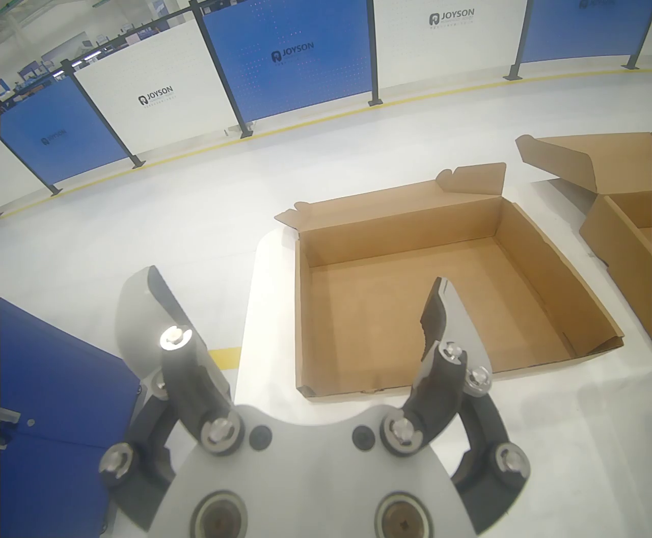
Of the point at (291, 96) and the point at (508, 266), nearest the camera position is the point at (508, 266).
The distance separating the point at (251, 139) and the point at (64, 148) is roughly 2.60 m.
The scene depth at the point at (524, 286) is 0.32 m.
The estimated distance from the point at (250, 143) to the point at (291, 96) is 0.72 m.
Relative to the point at (144, 28), the point at (64, 148) is further back by 0.80 m.
The scene depth at the point at (250, 143) is 2.79 m.
The distance between the camera and the point at (251, 139) comes out to 2.88 m.
